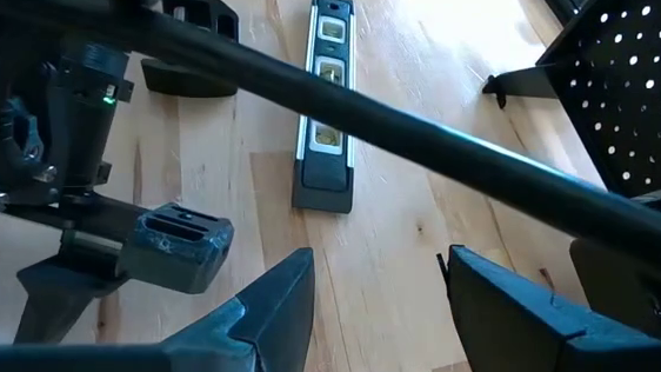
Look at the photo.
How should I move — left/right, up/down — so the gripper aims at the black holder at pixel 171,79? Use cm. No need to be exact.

13 centimetres to the left and 4 centimetres up

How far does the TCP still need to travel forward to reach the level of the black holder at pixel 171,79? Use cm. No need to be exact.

17 centimetres

